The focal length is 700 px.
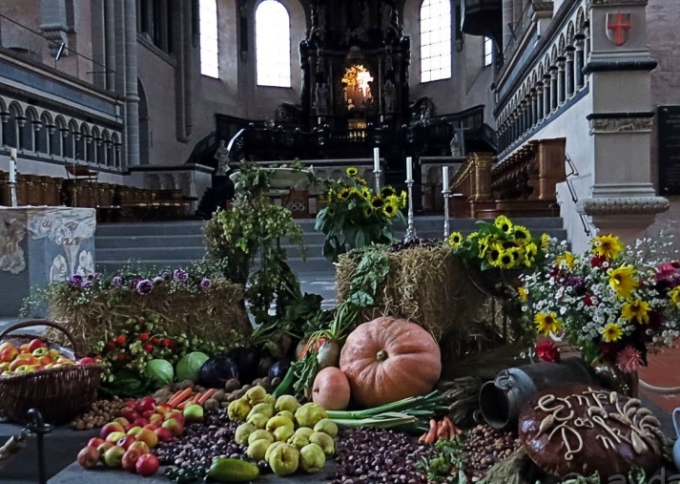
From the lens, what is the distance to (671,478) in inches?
94.8

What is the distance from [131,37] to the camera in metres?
19.6

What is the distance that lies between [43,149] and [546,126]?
422 inches

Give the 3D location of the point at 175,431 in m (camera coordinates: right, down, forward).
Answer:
(-0.78, 0.90, 3.31)

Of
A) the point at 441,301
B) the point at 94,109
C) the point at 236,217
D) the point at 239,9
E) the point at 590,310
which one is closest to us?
the point at 590,310

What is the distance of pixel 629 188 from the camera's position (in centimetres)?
750

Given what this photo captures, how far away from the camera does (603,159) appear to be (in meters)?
7.56

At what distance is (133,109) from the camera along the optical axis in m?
20.0

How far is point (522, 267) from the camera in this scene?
3845 millimetres

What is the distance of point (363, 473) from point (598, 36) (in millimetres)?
6385

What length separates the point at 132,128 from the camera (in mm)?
19831

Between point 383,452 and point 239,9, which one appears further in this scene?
point 239,9

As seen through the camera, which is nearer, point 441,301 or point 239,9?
point 441,301

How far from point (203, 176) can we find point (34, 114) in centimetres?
568

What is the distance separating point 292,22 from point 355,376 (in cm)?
2859

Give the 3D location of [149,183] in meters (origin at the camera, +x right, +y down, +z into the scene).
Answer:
(-5.25, -1.60, 19.23)

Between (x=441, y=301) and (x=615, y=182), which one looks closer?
(x=441, y=301)

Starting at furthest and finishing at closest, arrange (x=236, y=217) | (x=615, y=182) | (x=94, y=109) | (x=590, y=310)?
(x=94, y=109), (x=615, y=182), (x=236, y=217), (x=590, y=310)

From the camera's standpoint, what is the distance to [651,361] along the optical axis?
488cm

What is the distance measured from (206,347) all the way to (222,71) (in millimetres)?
25269

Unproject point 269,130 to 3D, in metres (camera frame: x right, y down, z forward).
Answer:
(-2.60, -4.11, 25.62)

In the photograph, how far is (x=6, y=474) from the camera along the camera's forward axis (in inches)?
140

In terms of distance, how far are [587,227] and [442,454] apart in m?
5.50
